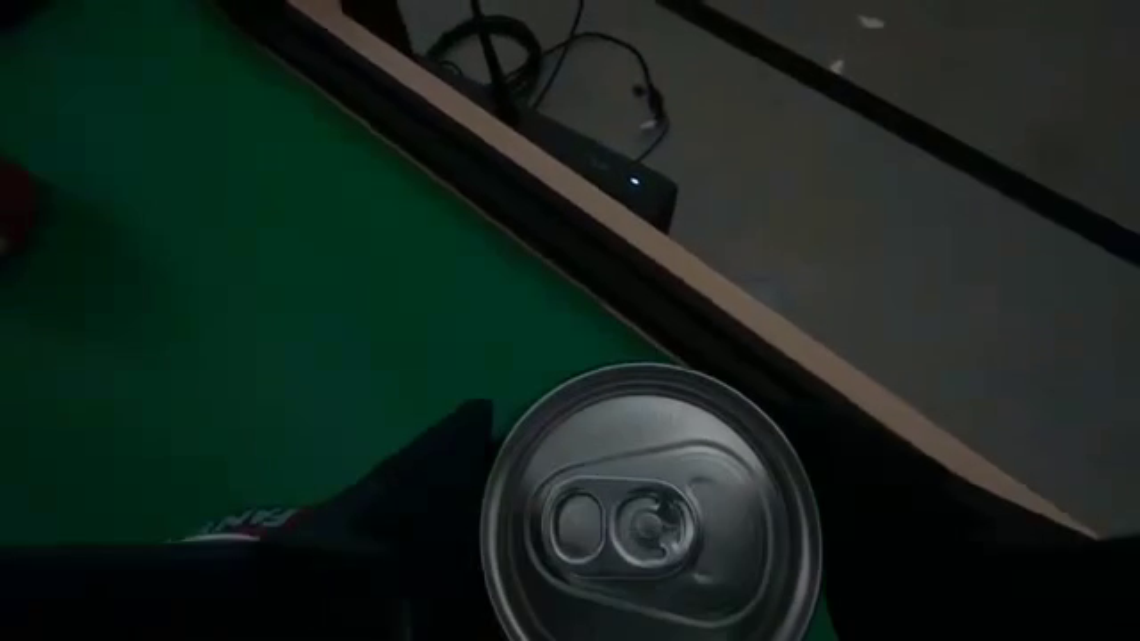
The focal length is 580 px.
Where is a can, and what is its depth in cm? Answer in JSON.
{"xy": [651, 524], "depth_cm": 8.8}
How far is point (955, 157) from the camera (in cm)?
107.4
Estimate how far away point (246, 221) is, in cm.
25.9
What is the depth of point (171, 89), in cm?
28.8
